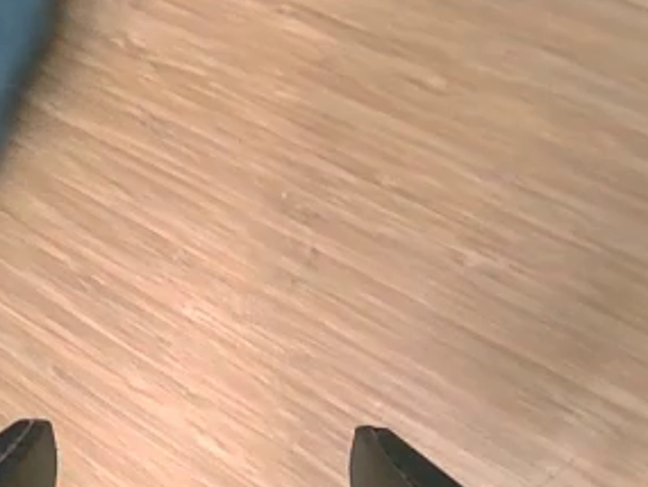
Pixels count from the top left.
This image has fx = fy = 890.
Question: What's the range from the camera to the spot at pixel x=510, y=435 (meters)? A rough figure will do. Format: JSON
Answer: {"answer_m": 0.29}

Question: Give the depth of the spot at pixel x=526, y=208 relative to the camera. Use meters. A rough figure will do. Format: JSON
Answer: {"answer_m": 0.29}

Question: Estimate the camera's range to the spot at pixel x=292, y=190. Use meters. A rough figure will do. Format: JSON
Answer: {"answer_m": 0.32}

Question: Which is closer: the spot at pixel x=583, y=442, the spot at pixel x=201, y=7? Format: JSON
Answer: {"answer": "spot at pixel x=583, y=442"}

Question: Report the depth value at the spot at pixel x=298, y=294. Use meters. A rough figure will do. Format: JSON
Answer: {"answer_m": 0.31}

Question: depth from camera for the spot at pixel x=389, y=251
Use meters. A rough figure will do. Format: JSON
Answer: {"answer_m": 0.30}

